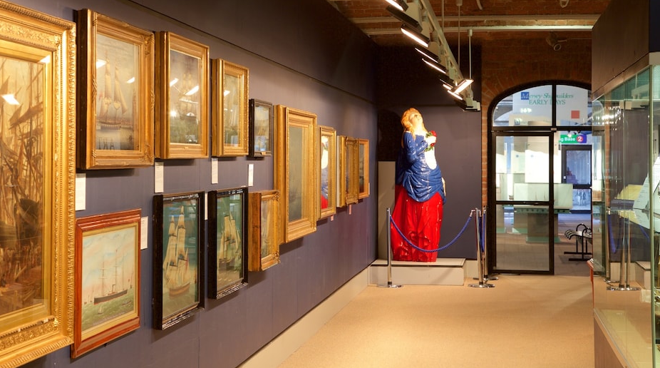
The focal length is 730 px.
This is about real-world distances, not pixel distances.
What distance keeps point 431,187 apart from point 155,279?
731 centimetres

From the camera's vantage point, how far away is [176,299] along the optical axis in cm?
415

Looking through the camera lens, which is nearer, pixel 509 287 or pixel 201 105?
pixel 201 105

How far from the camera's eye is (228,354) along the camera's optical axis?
5076 millimetres

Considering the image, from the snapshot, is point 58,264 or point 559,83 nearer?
point 58,264

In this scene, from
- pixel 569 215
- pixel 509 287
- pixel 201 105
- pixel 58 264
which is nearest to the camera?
pixel 58 264

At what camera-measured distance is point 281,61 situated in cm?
625

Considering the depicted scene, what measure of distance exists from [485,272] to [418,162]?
2.04 m

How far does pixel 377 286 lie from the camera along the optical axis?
34.9ft

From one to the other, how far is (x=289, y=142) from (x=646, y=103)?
3.24m

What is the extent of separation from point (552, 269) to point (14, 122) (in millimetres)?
10368

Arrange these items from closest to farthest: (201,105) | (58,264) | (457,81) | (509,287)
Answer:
(58,264)
(201,105)
(457,81)
(509,287)

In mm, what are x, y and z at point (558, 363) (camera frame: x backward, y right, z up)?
(-6497, 2019, -1584)

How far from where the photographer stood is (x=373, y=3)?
9285 mm

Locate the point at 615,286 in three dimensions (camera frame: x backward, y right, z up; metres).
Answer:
(-4.78, 1.86, -0.67)

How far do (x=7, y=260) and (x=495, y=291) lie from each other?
844 cm

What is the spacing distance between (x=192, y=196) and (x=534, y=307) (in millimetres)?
6018

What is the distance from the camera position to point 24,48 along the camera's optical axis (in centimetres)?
270

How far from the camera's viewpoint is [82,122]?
313 cm

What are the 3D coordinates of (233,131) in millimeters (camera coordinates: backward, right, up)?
(-4997, -662, 359)

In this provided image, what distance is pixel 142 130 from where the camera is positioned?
3.66m

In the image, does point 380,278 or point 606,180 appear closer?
point 606,180

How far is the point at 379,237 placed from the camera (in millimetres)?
11417
